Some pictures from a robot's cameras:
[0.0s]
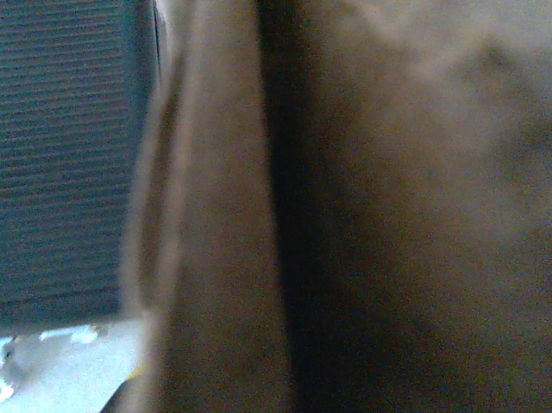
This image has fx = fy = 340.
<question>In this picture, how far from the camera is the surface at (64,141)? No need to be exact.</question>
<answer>~6in.</answer>
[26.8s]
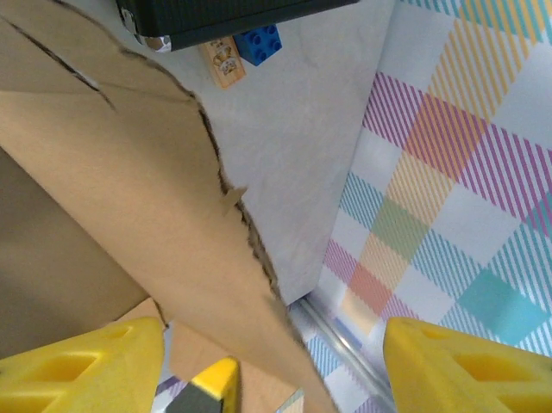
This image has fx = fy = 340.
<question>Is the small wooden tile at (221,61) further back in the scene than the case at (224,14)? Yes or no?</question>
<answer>Yes.</answer>
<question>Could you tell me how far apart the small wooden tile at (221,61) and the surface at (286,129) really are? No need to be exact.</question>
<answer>~6in.</answer>
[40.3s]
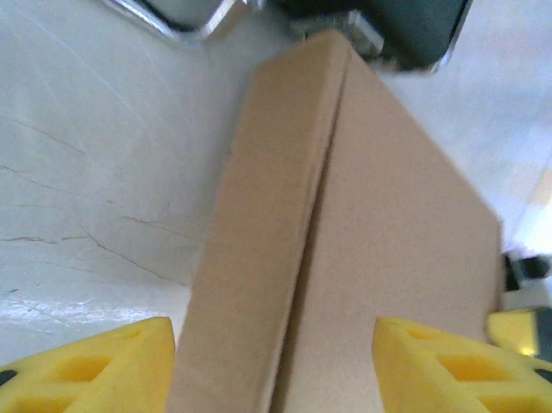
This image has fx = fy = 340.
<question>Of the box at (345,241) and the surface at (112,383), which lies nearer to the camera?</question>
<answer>The surface at (112,383).</answer>
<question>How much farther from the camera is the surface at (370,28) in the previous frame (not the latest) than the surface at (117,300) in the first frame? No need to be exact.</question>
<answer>10in.</answer>
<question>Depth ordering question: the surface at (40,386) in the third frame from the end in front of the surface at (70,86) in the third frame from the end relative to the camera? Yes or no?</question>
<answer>No.</answer>
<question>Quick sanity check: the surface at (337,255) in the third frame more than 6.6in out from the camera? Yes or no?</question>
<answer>No.</answer>
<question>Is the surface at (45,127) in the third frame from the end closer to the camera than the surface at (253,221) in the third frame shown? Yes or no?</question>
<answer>No.</answer>
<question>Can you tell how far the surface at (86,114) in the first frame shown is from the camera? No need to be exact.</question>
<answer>~6in.</answer>
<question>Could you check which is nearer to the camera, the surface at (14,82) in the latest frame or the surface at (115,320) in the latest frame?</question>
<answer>The surface at (14,82) in the latest frame.</answer>
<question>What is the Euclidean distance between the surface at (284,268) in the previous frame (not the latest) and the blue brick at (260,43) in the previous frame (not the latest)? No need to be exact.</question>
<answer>~19in.</answer>
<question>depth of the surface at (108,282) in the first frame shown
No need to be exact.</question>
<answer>~6in.</answer>
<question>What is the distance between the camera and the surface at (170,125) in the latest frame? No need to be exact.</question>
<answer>~6in.</answer>
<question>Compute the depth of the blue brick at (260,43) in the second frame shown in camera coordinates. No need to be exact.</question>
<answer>~11in.</answer>
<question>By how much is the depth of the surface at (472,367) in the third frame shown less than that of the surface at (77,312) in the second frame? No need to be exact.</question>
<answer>11in.</answer>
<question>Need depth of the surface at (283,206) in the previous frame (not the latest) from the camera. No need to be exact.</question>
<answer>~21in.</answer>
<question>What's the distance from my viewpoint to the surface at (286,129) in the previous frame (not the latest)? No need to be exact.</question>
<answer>~17in.</answer>
